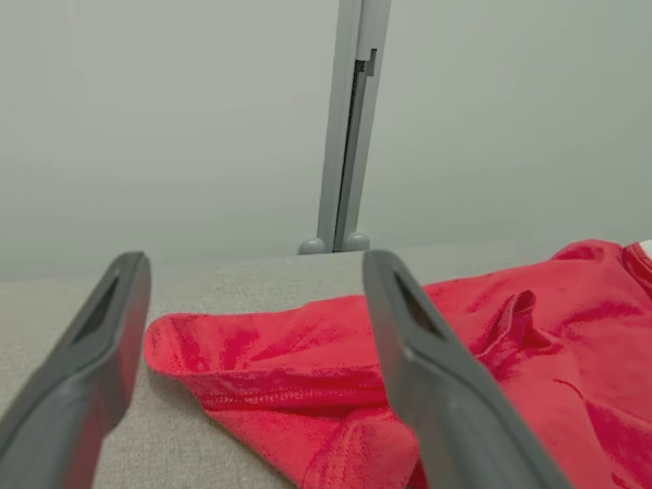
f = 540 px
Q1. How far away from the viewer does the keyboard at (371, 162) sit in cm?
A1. No keyboard in view

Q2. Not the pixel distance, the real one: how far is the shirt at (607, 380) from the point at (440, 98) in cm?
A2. 51.7 centimeters

